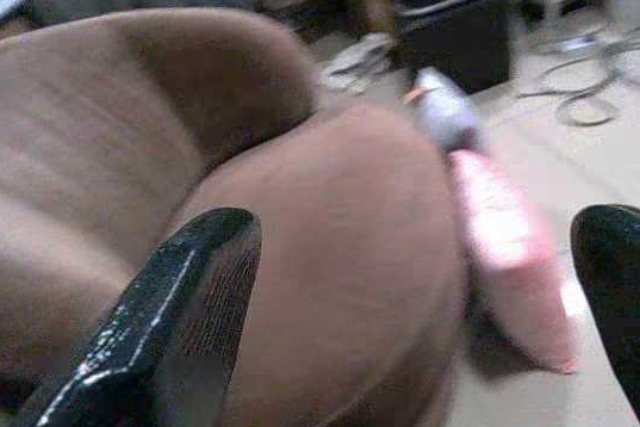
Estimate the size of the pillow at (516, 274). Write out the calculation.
Real size ≈ 38.3 cm
Edge pixels: (485, 157), (541, 366)
Size in the image = √((541 − 485)² + (366 − 157)²) = 216 px
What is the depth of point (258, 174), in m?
0.95
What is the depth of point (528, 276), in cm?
67.0
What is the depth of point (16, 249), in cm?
58.6
